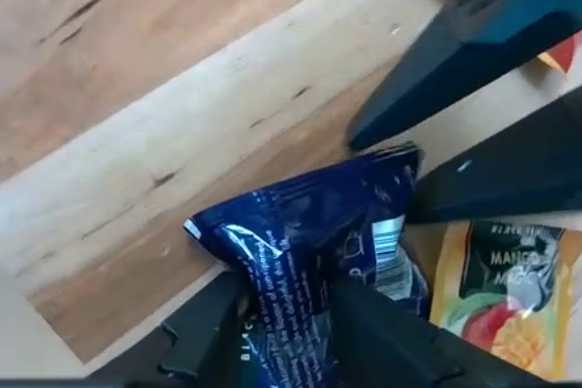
Question: The dark sachet is how far from the camera, in cm? Roughly is fine. Leave out the unit.
Answer: 10

Question: Distance and direction, both horizontal and vertical, from the gripper's aim to the dark sachet, in cm? Roughly is fine.
Answer: right by 0; up by 2

